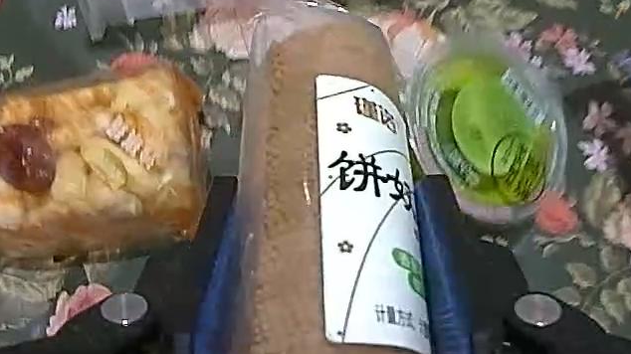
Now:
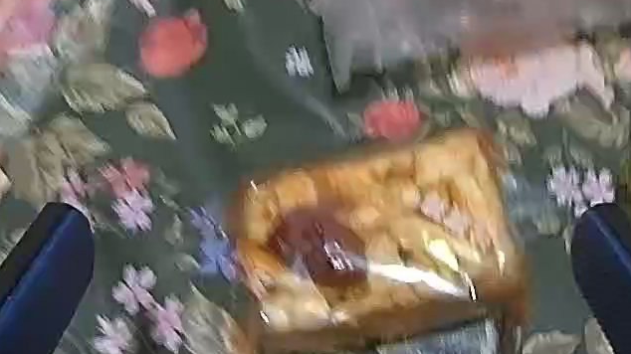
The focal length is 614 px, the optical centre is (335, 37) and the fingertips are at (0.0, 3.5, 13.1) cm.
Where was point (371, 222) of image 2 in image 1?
[63, 139]
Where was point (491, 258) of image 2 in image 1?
[155, 178]
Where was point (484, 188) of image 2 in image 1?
[162, 118]
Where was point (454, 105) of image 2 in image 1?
[190, 57]
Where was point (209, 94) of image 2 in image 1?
out of view
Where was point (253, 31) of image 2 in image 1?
out of view
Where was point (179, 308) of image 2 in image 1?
out of view
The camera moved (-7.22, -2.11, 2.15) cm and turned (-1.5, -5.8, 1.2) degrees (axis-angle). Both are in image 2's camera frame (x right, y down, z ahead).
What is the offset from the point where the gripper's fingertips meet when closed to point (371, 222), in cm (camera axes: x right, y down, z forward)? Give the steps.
In image 1: (63, 139)
Lens distortion: too large to triangulate
Depth: about 15.4 cm
Right of the camera: about 0.9 cm
Down from the camera: about 4.8 cm
From the fingertips = (right, down, depth) - fingertips = (0.9, 4.8, 15.4) - (0.0, 3.5, 13.1) = (0.9, 1.3, 2.3) cm
Between the fingers? no
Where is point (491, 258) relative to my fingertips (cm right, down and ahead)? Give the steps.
In image 1: (155, 178)
Lens distortion: too large to triangulate
Depth: about 14.8 cm
Right of the camera: about 4.0 cm
Down from the camera: about 5.7 cm
From the fingertips = (right, down, depth) - fingertips = (4.0, 5.7, 14.8) - (0.0, 3.5, 13.1) = (4.0, 2.2, 1.7) cm
Between the fingers? no
